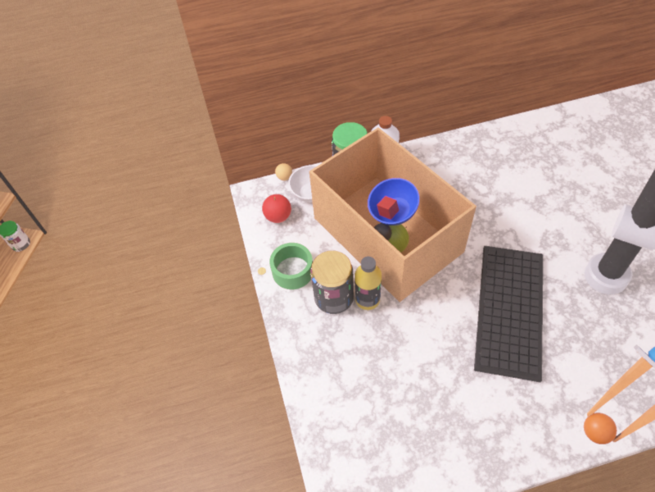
What's the distance to the spot at (339, 233) from the camera position? Answer: Approx. 134 cm
Compute the depth of the bowl at (398, 193) in camera coordinates. Answer: Approx. 130 cm
How far is the keyboard at (510, 314) from where the picture was taken? Answer: Approx. 124 cm
In three-dimensional space, how far apart are the ball at (283, 171) and the spot at (377, 146)? Answer: Approx. 24 cm
Report the depth value at the spot at (377, 146). Answer: Approx. 138 cm
Next: the spot at (98, 231) or the spot at (318, 217), which is closer to the camera? Answer: The spot at (318, 217)
Okay, the ball at (283, 171) versus the jar at (332, 282): which one's closer to the camera? Answer: The jar
Can you tell how far the spot at (403, 132) is from the camera? Answer: Approx. 201 cm
